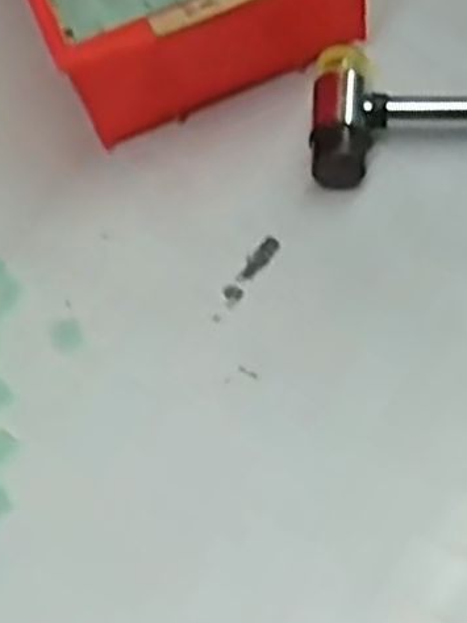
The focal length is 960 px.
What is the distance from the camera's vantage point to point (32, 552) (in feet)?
1.084

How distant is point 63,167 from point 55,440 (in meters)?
0.122

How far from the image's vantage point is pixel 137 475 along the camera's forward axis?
33.9cm

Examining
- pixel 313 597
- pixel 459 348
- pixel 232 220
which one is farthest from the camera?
pixel 232 220

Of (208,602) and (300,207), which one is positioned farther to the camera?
(300,207)

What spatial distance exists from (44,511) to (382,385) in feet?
0.409

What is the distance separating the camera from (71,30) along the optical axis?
436mm

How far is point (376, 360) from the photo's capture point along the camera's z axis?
0.353 meters

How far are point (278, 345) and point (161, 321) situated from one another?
4.6 cm

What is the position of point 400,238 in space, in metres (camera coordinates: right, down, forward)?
(0.066, -0.029, 0.372)

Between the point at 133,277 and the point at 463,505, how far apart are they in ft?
0.498

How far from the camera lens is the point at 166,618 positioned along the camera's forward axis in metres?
0.316

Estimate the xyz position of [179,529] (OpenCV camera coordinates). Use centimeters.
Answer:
(-1.8, 7.2, 32.9)

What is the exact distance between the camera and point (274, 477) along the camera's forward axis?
1.093 ft

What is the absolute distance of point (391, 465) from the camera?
12.95 inches

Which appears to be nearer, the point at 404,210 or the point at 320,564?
the point at 320,564

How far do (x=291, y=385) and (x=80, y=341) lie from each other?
82mm

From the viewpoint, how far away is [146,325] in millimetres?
369

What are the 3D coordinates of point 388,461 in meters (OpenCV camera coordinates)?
(0.053, 0.052, 0.330)

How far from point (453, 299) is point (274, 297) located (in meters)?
0.068

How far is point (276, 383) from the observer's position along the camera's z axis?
0.349m

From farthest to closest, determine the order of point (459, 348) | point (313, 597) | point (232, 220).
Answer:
point (232, 220) → point (459, 348) → point (313, 597)
